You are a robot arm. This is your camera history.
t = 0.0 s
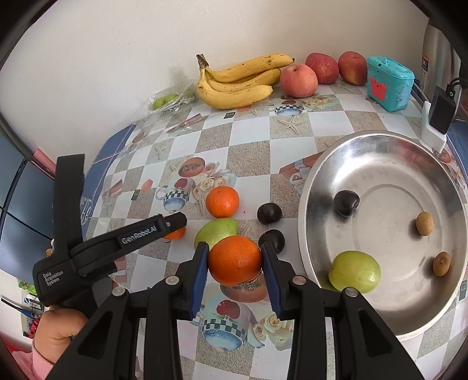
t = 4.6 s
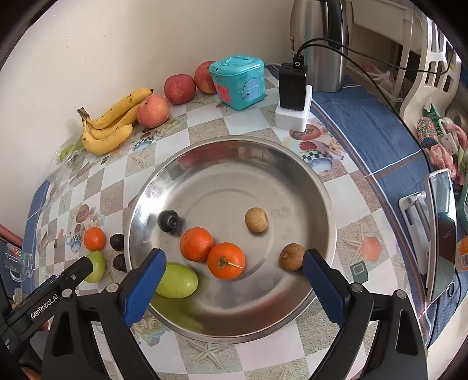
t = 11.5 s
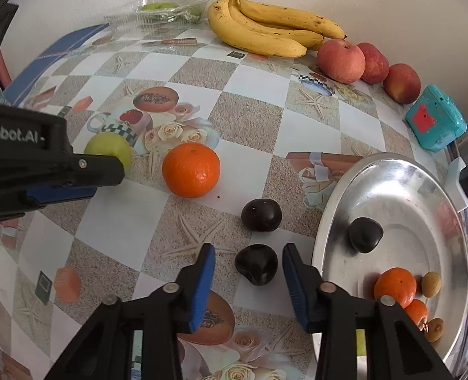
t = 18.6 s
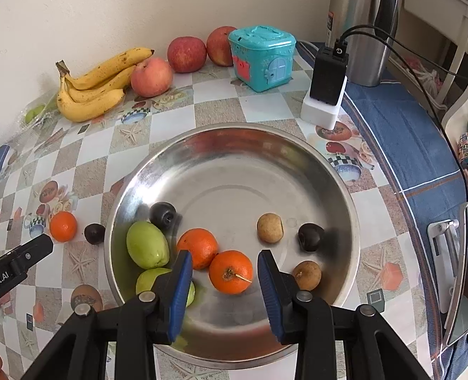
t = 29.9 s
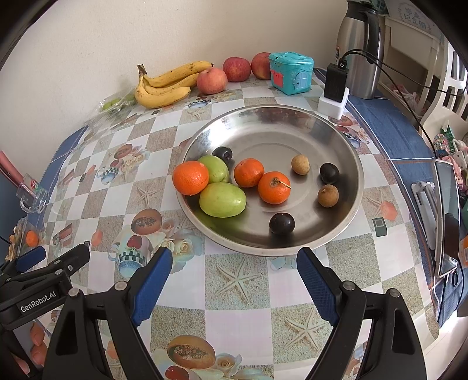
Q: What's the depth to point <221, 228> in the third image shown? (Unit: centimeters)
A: ~14.4 centimetres
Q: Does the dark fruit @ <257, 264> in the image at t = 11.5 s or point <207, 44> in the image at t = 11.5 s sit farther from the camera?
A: point <207, 44> in the image at t = 11.5 s
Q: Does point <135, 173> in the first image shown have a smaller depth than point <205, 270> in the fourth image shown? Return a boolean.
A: false
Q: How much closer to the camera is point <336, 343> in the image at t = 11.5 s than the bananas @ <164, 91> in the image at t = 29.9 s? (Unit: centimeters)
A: 34.1 centimetres
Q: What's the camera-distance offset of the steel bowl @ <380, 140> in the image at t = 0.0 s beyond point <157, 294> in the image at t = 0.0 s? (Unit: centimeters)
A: ~9.3 centimetres
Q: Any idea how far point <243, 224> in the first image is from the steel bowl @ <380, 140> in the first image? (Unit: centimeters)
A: ~21.0 centimetres
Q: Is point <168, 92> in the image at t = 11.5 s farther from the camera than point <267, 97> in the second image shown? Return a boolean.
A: false
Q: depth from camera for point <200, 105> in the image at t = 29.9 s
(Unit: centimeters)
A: ~35.0 centimetres
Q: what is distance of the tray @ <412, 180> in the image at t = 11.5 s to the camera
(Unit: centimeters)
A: ~15.7 centimetres
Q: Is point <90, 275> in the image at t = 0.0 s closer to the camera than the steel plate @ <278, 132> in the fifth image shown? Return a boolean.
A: true
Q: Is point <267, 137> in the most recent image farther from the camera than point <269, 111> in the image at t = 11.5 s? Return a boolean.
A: true
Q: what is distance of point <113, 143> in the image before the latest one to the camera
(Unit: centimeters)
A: ~28.4 centimetres
